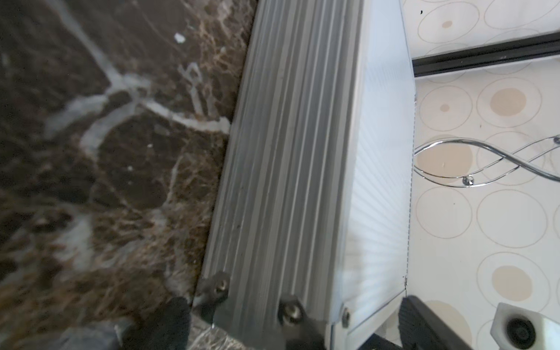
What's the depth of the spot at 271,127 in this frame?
105 mm
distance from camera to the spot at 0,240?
64 mm
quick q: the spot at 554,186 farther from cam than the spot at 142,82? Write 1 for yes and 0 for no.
1
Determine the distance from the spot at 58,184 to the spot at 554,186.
673 mm
